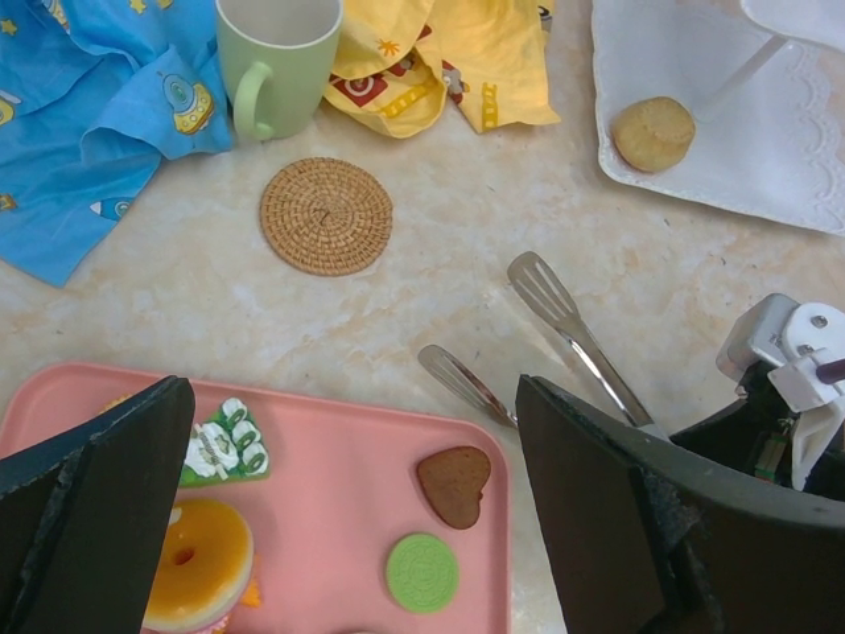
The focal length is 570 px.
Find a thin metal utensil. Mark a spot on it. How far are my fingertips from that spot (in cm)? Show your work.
Where the fingertips would meet: pixel (352, 391), depth: about 14.9 cm
Thin metal utensil: pixel (539, 287), depth: about 43.5 cm
Forward = object depth - fingertip depth = 43.5 - 14.9 = 28.6 cm
Right of the fingertips: about 14.2 cm
Down from the fingertips: about -4.2 cm
Total distance = sqrt(forward^2 + right^2 + down^2) = sqrt(28.6^2 + 14.2^2 + (-4.2)^2) = 32.2 cm
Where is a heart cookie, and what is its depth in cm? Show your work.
Pixel: (453, 472)
Opposite edges: (446, 449), (474, 523)
Span in pixels = sqrt((474 - 446)^2 + (523 - 449)^2) = 79 px
True span: about 4.7 cm
Depth = focal length * true span / span in pixels = 570 * 4.7 / 79 = 33.9 cm
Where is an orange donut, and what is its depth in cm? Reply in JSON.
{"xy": [205, 567], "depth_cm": 27.9}
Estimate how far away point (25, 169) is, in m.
0.385
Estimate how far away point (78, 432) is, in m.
0.106
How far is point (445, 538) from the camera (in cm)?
35.2
